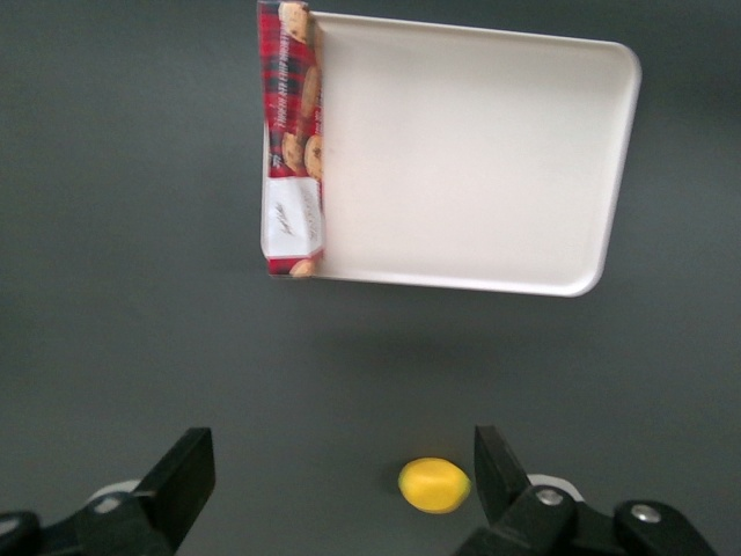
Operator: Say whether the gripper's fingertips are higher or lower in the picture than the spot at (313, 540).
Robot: Higher
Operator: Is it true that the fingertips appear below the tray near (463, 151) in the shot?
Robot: Yes
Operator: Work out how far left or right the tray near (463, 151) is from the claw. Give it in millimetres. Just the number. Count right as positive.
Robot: 110
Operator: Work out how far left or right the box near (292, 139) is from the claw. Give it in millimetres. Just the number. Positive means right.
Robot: -60
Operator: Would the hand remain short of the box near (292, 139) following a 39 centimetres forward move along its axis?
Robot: No
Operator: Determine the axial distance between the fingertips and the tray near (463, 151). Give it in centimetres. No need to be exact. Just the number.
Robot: 34
